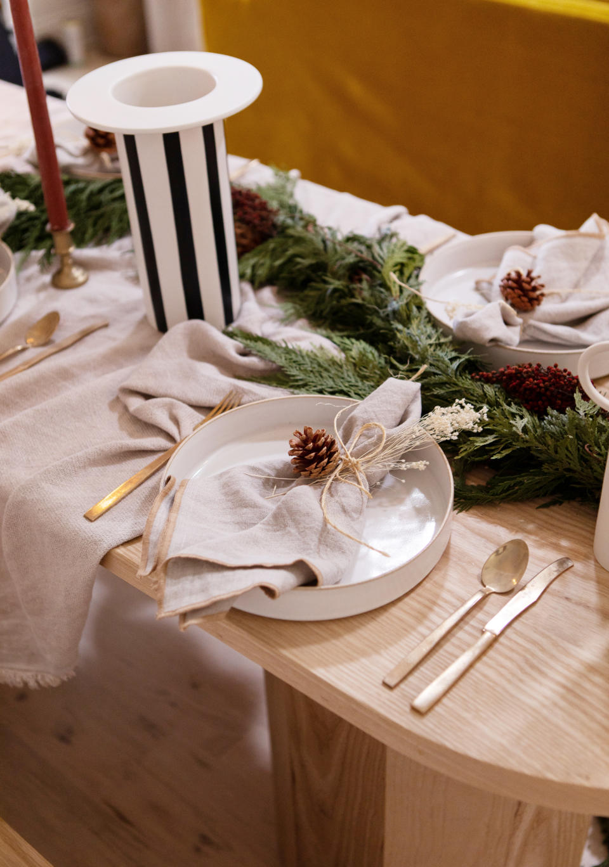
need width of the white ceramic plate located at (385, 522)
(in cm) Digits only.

24.4

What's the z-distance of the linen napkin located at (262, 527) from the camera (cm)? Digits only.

101.7

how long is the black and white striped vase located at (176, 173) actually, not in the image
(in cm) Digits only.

28.0

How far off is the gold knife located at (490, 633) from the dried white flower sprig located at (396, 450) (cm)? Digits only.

19.5

